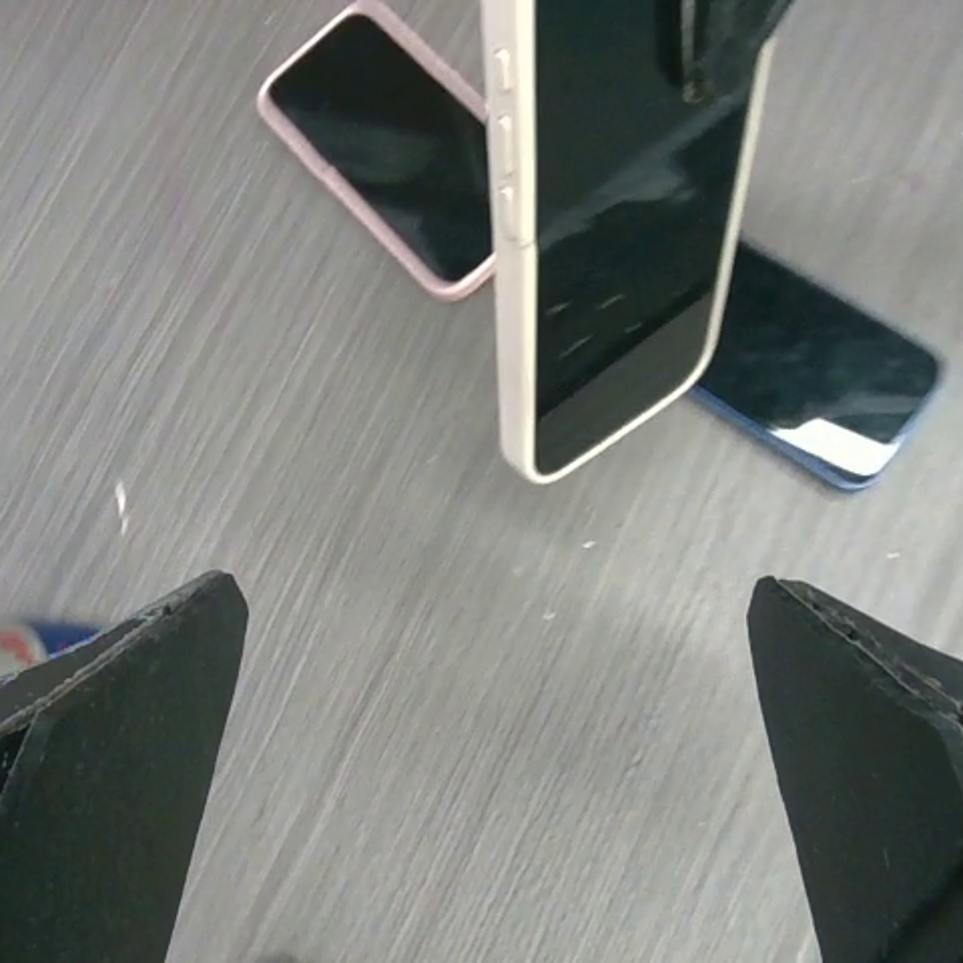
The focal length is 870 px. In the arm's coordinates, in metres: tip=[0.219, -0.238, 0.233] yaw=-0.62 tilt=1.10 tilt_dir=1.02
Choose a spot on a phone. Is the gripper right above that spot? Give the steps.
Phone: at (374, 111)
Going straight down, the gripper lands at: (586, 642)
Error right in the picture ~ -0.095 m
Error up in the picture ~ 0.249 m
Picture right, in the arm's axes = (cos(yaw), sin(yaw)) = (cos(-0.62), sin(-0.62)) = (0.814, -0.581)
Picture up, in the arm's axes = (-sin(yaw), cos(yaw)) = (0.581, 0.814)
Move = error right * picture right + error up * picture up = -0.095 * (0.814, -0.581) + 0.249 * (0.581, 0.814) = (0.067, 0.258) m
Goal = tip + move = (0.219, -0.238) + (0.067, 0.258) = (0.286, 0.020) m
Distance to move = sqrt(0.067**2 + 0.258**2) = 0.267 m
Lined up (within 0.02 m)? 0.267 >= 0.02, so no
